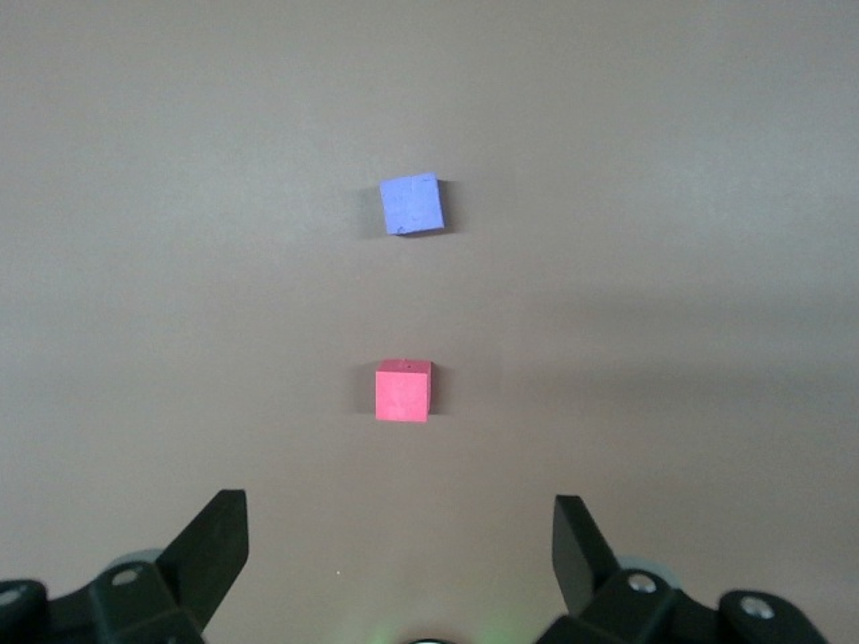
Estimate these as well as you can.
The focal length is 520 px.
how far r the fingers from the purple-blue block located at <410, 197>
Round it. Answer: ~45 centimetres
